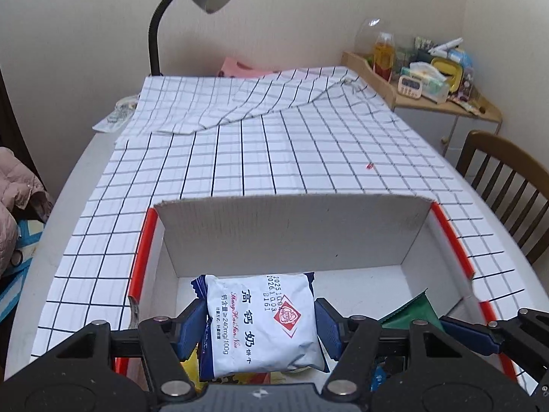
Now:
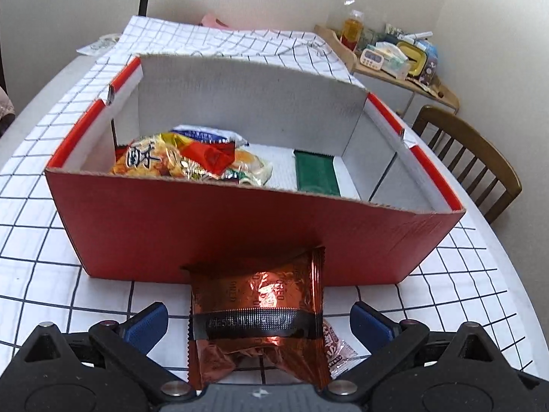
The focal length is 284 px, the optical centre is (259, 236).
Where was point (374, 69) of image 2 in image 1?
[414, 97]
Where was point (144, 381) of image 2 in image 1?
on the gripper
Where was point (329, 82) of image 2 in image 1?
[385, 200]
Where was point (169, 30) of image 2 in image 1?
[188, 88]
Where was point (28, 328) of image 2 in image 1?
out of view
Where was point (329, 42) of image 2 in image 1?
[363, 75]
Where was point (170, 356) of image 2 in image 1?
out of view
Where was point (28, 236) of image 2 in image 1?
hidden
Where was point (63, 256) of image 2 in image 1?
out of view
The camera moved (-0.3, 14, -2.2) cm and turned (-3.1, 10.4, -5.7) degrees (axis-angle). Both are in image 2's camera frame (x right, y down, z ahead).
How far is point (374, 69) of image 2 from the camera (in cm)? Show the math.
Same point in image 1: (414, 97)
Lens distortion: too large to triangulate
Depth ~ 76.8 cm
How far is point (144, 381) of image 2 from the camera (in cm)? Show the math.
Same point in image 1: it moves with the camera, so can't triangulate
Depth ~ 6.0 cm
